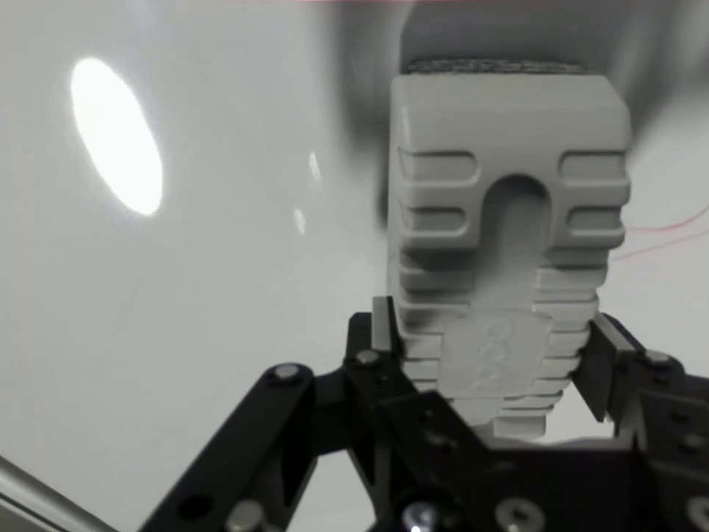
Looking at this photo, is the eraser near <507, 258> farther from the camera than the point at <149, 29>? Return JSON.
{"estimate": false}
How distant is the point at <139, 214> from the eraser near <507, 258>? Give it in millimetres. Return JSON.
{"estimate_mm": 138}
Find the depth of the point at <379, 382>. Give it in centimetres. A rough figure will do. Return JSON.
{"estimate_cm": 12}
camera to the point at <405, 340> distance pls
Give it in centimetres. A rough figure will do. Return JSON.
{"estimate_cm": 15}
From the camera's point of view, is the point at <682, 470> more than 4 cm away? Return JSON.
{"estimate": true}
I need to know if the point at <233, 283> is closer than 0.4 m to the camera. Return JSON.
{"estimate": true}
